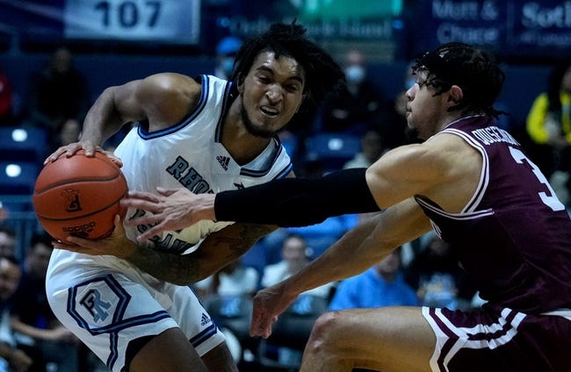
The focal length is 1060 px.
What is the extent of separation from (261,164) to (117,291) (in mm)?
892

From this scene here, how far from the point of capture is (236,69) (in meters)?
5.16

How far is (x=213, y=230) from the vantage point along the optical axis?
5.10 metres

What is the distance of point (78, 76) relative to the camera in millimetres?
10742

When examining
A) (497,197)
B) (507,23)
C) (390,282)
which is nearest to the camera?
(497,197)

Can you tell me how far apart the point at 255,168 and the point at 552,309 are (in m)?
1.56

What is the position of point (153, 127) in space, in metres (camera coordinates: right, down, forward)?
(-0.60, -0.27, 4.84)

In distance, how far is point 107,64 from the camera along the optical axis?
11.3 meters

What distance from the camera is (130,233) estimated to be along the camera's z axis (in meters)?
4.98

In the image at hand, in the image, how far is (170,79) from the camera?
15.8ft

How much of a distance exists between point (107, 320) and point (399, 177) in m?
1.51

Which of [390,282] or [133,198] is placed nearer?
[133,198]

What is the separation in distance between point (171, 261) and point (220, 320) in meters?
3.03

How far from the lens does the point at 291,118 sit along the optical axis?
5035 millimetres

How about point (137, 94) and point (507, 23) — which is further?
point (507, 23)

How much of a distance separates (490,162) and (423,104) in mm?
445

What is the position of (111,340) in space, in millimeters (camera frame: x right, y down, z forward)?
(-777, 691, 4734)

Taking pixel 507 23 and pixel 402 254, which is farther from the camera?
pixel 507 23

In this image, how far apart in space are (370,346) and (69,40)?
26.8ft

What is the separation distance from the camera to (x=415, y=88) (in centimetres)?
460

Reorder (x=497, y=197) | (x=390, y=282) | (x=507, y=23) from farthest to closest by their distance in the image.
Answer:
1. (x=507, y=23)
2. (x=390, y=282)
3. (x=497, y=197)

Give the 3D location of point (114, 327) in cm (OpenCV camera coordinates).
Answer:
(-76, 63, 472)

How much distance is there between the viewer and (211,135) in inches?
192
